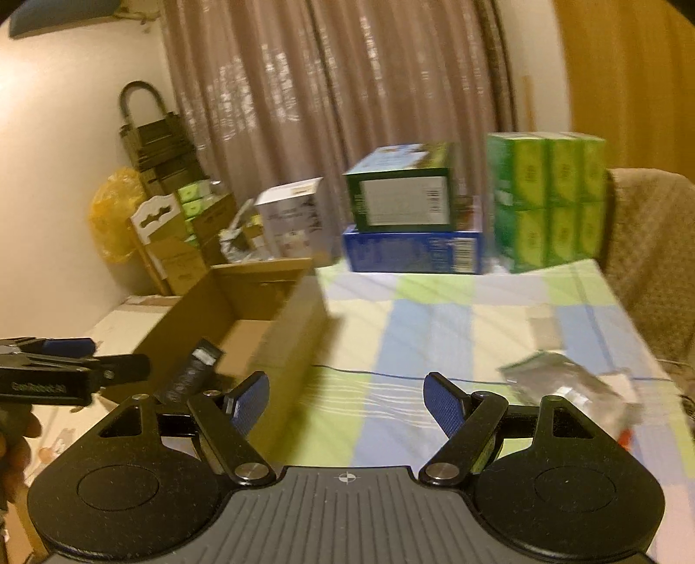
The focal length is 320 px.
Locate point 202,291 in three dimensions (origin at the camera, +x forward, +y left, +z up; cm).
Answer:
(54.2, 25.8, 1.5)

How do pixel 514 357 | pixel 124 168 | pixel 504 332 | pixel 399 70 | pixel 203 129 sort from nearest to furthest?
1. pixel 514 357
2. pixel 504 332
3. pixel 399 70
4. pixel 124 168
5. pixel 203 129

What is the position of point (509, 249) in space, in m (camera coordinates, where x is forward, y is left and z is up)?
(0.564, -0.314, 0.098)

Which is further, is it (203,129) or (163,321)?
(203,129)

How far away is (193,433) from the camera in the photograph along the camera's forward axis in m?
0.08

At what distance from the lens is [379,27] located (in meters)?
1.11

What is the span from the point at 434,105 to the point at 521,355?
4.304ft

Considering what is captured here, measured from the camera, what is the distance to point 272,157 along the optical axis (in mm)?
1683

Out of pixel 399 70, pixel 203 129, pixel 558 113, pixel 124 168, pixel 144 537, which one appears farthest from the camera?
pixel 203 129

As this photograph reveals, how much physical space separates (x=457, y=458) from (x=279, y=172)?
1.89 meters

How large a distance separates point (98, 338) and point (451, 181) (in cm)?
165.0

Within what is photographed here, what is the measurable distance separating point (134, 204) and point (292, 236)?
3.819 ft

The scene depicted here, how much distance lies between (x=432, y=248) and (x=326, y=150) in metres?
1.22

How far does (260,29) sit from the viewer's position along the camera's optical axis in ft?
3.98

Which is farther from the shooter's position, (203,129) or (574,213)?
(203,129)

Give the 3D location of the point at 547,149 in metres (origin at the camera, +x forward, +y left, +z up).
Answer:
(0.446, -0.354, 0.266)

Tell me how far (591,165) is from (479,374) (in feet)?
1.53

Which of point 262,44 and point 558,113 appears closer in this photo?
point 558,113

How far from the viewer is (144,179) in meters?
1.48

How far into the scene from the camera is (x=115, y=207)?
48.91 inches

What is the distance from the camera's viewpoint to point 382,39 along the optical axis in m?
1.14

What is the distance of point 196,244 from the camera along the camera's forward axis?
122.9 cm

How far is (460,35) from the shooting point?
1.00 m
